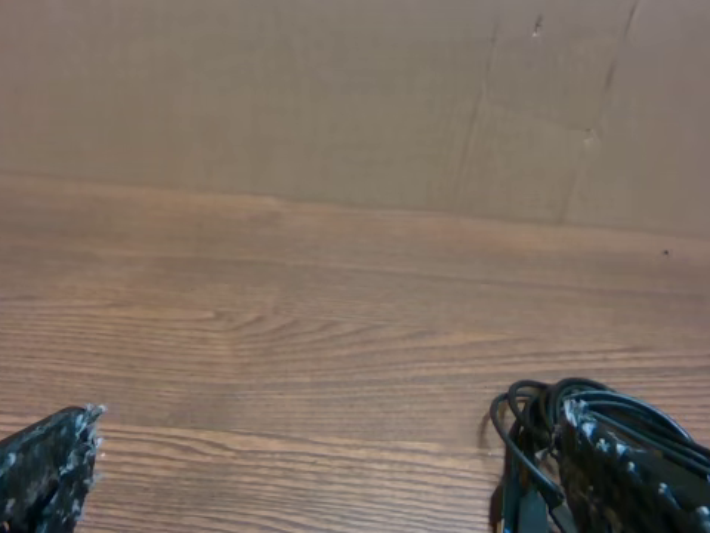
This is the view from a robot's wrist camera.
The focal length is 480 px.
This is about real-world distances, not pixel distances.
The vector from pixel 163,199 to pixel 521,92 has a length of 44.1 centimeters.
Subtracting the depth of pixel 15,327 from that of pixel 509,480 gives -6.2 centimeters.
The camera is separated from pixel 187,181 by 59.3 centimeters.
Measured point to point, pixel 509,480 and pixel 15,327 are 36.2 centimeters apart.
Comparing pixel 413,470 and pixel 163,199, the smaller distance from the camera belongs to pixel 413,470.
